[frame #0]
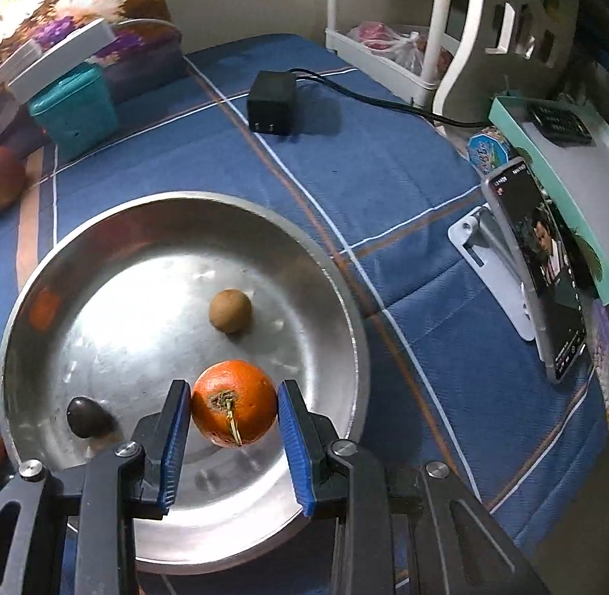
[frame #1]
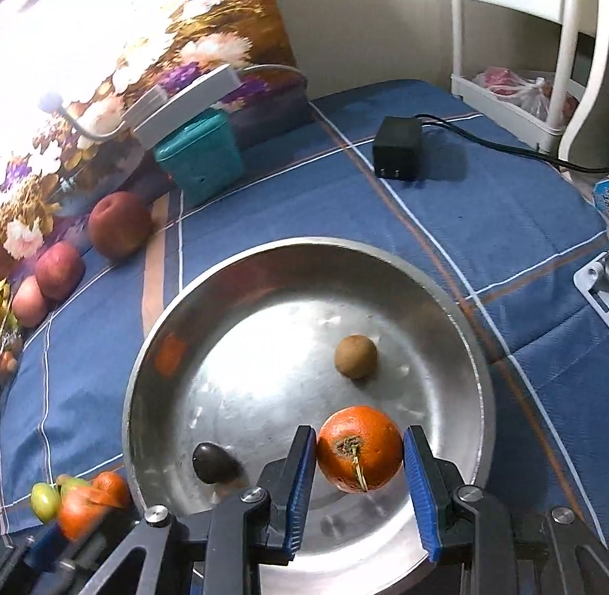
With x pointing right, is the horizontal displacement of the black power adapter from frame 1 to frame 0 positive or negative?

negative

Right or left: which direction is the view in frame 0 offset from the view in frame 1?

right

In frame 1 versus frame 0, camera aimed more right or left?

left

